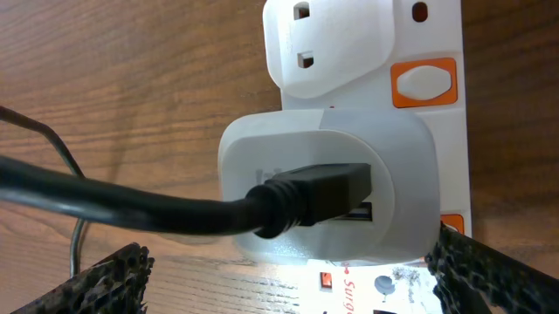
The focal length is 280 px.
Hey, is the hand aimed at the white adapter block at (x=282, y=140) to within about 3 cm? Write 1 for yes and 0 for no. 0
